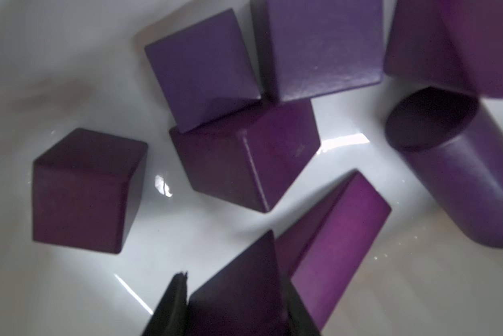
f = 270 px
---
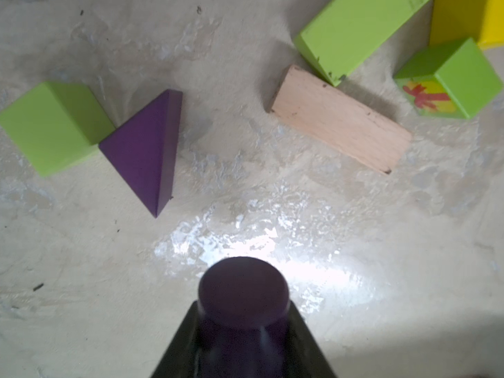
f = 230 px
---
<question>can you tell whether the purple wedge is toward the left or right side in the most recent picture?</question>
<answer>Left</answer>
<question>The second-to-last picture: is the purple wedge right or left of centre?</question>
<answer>Right</answer>
